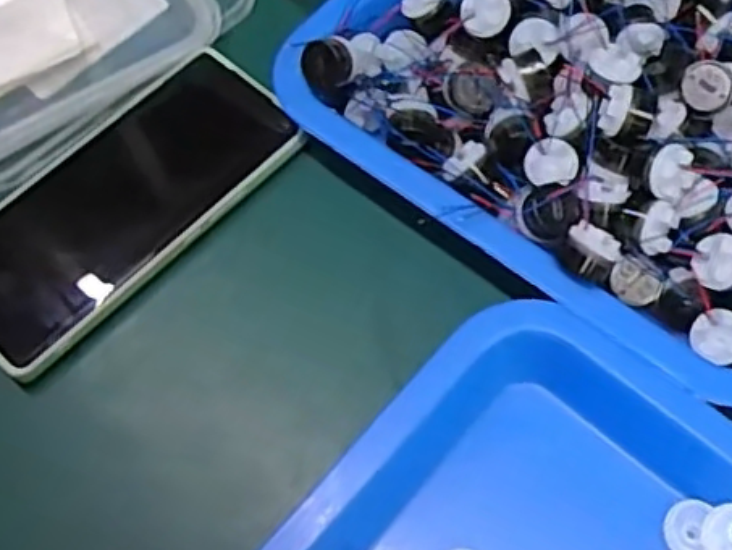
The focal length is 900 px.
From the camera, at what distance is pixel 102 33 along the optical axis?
1.426 feet

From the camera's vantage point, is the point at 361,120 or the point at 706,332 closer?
the point at 706,332

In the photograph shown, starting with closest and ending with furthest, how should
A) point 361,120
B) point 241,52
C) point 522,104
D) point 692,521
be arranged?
1. point 692,521
2. point 522,104
3. point 361,120
4. point 241,52

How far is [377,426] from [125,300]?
0.13m

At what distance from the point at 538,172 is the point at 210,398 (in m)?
0.16

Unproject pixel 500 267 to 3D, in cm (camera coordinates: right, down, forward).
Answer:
(5.3, -0.3, 35.1)

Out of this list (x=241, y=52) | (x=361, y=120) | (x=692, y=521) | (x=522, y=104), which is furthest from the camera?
(x=241, y=52)

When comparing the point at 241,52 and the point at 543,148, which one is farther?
the point at 241,52

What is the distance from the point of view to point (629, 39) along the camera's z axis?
0.38 meters

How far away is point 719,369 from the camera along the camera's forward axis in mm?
324

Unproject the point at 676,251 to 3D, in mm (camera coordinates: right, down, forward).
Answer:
(122, -9, 346)

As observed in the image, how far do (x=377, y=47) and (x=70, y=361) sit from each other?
0.19m

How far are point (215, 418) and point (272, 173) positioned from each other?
0.360 ft

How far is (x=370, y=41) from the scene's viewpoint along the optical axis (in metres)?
0.40

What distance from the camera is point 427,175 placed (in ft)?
1.25

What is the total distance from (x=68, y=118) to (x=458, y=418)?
22.0 cm

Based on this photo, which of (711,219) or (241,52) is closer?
(711,219)

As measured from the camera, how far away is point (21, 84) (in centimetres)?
42.6

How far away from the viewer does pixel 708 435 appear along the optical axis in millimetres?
314

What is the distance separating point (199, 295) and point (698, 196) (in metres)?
0.21

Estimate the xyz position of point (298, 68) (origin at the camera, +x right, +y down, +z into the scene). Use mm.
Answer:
(-29, -90, 395)

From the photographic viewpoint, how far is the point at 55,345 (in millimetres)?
369

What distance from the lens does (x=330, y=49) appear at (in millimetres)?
388
